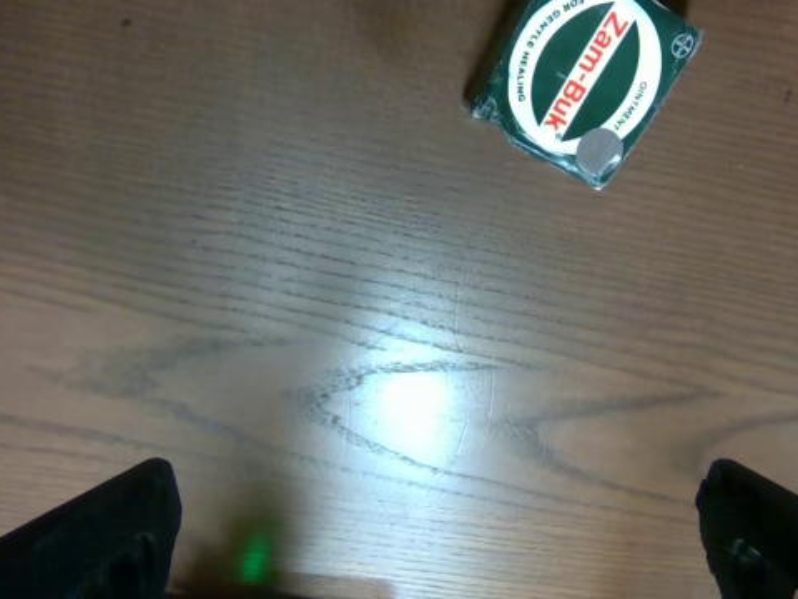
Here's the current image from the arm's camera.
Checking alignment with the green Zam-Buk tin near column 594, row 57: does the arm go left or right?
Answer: Right
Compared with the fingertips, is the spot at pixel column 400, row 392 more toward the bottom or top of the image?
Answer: Top
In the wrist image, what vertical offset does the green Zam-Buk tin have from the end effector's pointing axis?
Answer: Up by 6.6 cm
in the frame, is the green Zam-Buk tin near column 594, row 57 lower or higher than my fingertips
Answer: Higher
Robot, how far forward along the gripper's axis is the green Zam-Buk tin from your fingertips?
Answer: Approx. 13.5 cm
